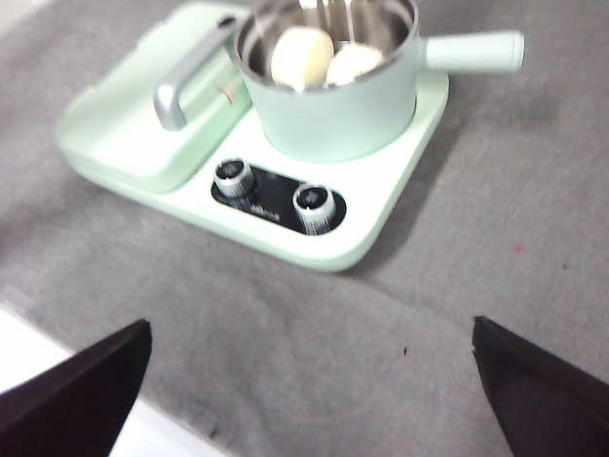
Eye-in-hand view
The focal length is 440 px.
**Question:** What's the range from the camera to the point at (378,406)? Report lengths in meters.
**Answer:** 0.327 meters

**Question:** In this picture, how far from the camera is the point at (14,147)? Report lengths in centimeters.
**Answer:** 60.9 centimeters

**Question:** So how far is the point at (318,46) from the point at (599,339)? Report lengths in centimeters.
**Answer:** 32.6 centimeters

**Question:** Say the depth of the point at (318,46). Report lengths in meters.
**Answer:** 0.392 meters

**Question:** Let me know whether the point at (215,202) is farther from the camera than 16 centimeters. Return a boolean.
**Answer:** True

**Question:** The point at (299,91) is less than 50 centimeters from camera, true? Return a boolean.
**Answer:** True

